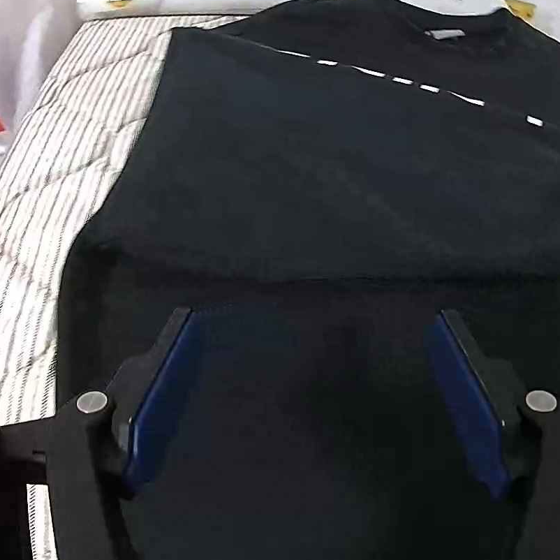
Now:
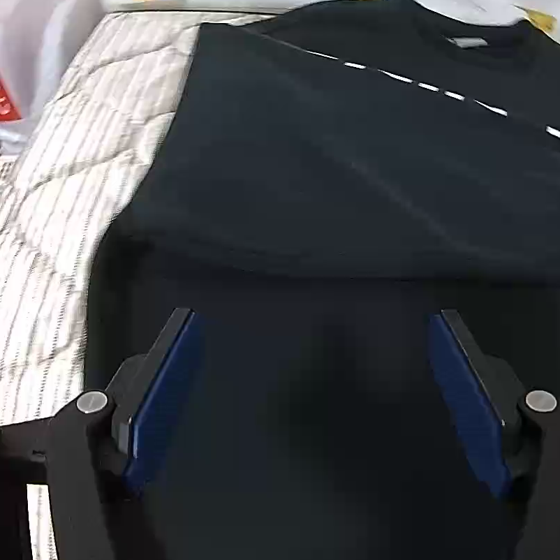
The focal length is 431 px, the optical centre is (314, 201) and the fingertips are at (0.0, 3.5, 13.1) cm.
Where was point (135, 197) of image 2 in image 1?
[106, 205]
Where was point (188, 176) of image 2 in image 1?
[159, 182]
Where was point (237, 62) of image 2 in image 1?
[208, 66]
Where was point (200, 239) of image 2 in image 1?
[168, 245]
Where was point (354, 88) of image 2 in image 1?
[327, 86]
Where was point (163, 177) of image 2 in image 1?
[134, 183]
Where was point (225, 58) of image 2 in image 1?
[196, 62]
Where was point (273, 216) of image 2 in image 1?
[242, 218]
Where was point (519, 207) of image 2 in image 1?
[498, 200]
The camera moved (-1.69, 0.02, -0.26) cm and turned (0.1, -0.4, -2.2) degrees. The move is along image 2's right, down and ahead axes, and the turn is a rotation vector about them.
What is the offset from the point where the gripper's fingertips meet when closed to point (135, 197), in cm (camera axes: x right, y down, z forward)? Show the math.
Same point in image 1: (106, 205)
Lens distortion: too large to triangulate
Estimated depth ≈ 24.6 cm
Right of the camera ≈ -10.9 cm
Down from the camera ≈ -0.3 cm
Offset = (right, down, depth) - fingertips = (-10.9, -0.3, 24.6) - (0.0, 3.5, 13.1) = (-10.9, -3.8, 11.5) cm
Between the fingers? no
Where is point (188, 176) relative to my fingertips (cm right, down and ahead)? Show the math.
Same point in image 1: (159, 182)
Lens distortion: too large to triangulate
Estimated depth ≈ 25.6 cm
Right of the camera ≈ -7.7 cm
Down from the camera ≈ -1.5 cm
Offset = (right, down, depth) - fingertips = (-7.7, -1.5, 25.6) - (0.0, 3.5, 13.1) = (-7.7, -5.0, 12.5) cm
Between the fingers? no
